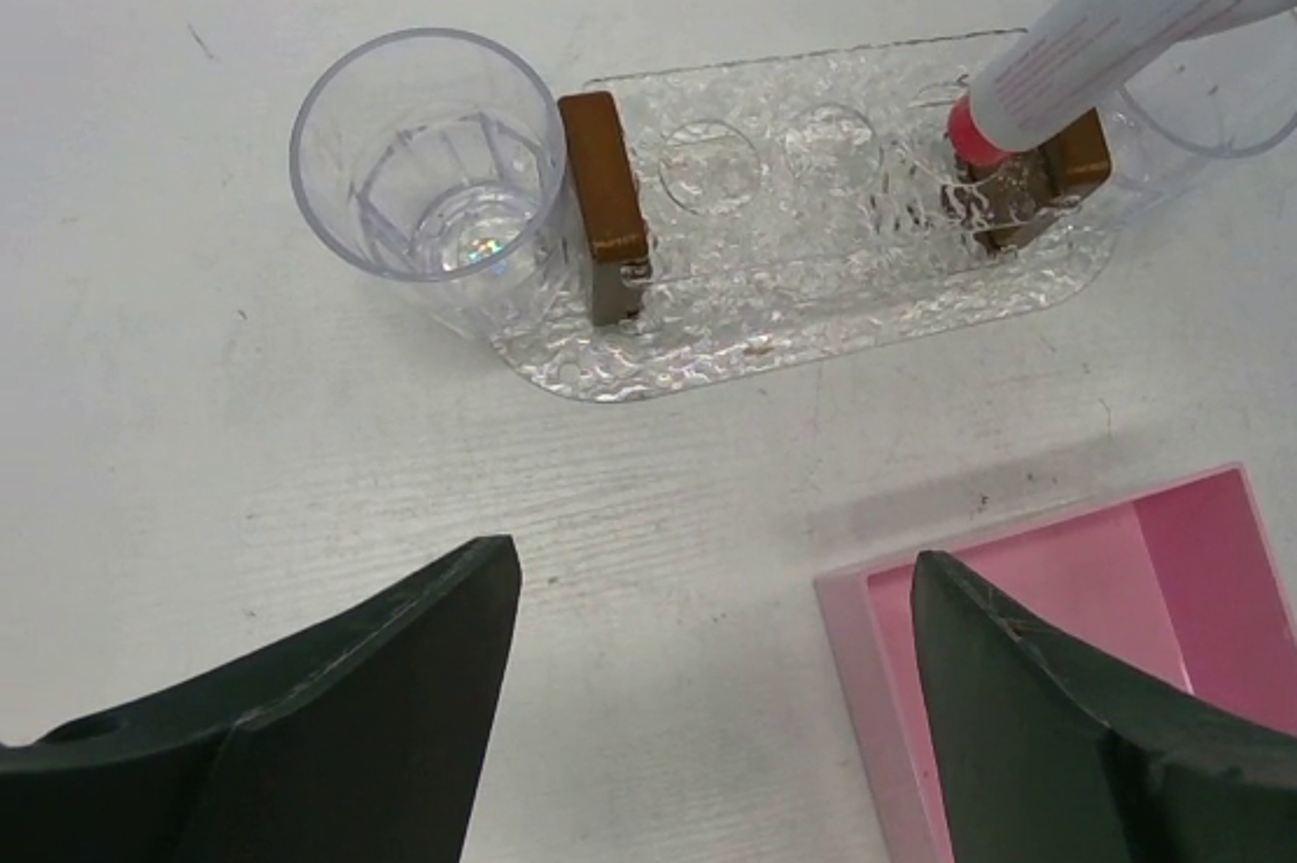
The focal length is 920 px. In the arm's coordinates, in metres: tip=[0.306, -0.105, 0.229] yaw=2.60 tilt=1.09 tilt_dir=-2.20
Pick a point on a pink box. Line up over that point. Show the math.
Pink box: at (1158, 577)
Going straight down, the gripper lands at: (645, 612)
Error right in the picture ≈ 0.215 m
Error up in the picture ≈ 0.019 m
Picture right, in the arm's axes = (cos(yaw), sin(yaw)) = (cos(2.60), sin(2.60)) = (-0.857, 0.516)
Picture up, in the arm's axes = (-sin(yaw), cos(yaw)) = (-0.516, -0.857)
Move = error right × picture right + error up × picture up = 0.215 × (-0.857, 0.516) + 0.019 × (-0.516, -0.857) = (-0.194, 0.095) m
New position = tip + move = (0.306, -0.105) + (-0.194, 0.095) = (0.112, -0.010) m
Length of the move = √((-0.194)² + 0.095²) = 0.216 m
Lined up before the move (within 0.02 m)? 0.216 ≥ 0.02, so no
